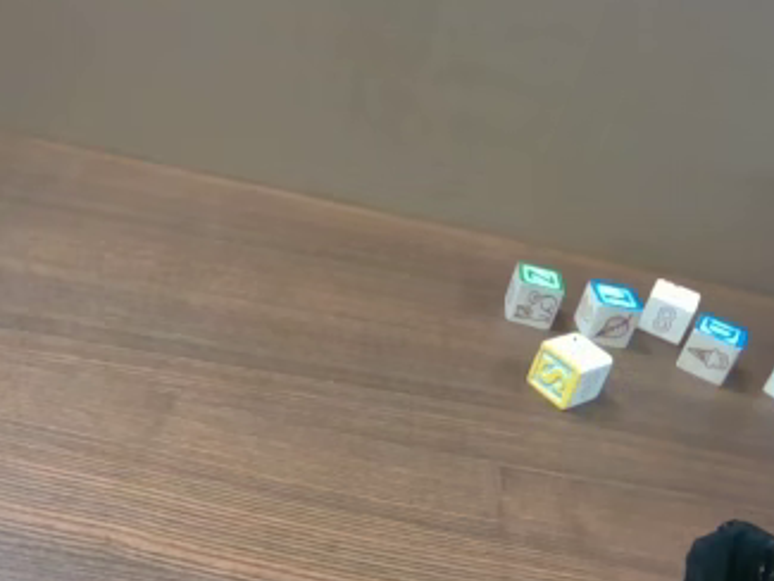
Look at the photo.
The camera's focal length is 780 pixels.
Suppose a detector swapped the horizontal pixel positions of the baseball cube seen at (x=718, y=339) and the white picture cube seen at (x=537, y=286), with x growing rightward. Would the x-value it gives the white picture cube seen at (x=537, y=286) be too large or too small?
too large
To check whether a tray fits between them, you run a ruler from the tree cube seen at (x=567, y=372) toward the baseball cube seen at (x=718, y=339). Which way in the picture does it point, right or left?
right
